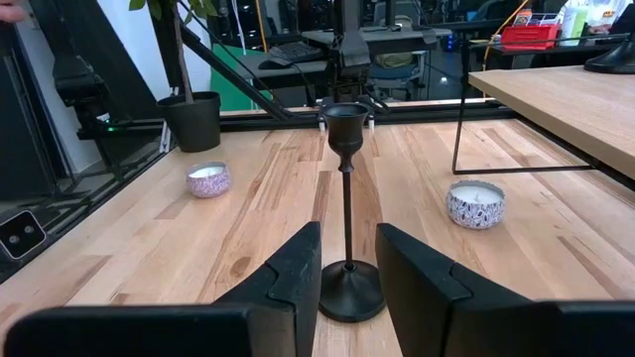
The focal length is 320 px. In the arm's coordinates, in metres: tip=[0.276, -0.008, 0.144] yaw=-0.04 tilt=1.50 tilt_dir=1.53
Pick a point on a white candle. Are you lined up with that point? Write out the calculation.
White candle: at (472, 193)
Spot straight below the gripper: below the image
Offset right in the image ≈ 0.154 m
Offset up in the image ≈ 0.241 m
Image right, in the arm's axes = (cos(yaw), sin(yaw)) = (cos(-0.04), sin(-0.04)) = (0.999, -0.040)
Image up, in the arm's axes = (-sin(yaw), cos(yaw)) = (0.040, 0.999)
Move = offset right · image right + offset up · image up = 0.154 · (0.999, -0.040) + 0.241 · (0.040, 0.999) = (0.163, 0.235) m
Goal = tip + move = (0.276, -0.008) + (0.163, 0.235) = (0.439, 0.227) m
Distance to move = √(0.163² + 0.235²) = 0.286 m
Lined up (within 0.02 m)? 0.286 ≥ 0.02, so no
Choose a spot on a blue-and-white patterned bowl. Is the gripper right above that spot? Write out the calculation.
Blue-and-white patterned bowl: at (477, 216)
Spot straight below the gripper: below the image
Offset right in the image ≈ 0.148 m
Offset up in the image ≈ 0.208 m
Image right, in the arm's axes = (cos(yaw), sin(yaw)) = (cos(-0.04), sin(-0.04)) = (0.999, -0.040)
Image up, in the arm's axes = (-sin(yaw), cos(yaw)) = (0.040, 0.999)
Move = offset right · image right + offset up · image up = 0.148 · (0.999, -0.040) + 0.208 · (0.040, 0.999) = (0.156, 0.202) m
Goal = tip + move = (0.276, -0.008) + (0.156, 0.202) = (0.432, 0.194) m
Distance to move = √(0.156² + 0.202²) = 0.255 m
Lined up (within 0.02 m)? 0.255 ≥ 0.02, so no
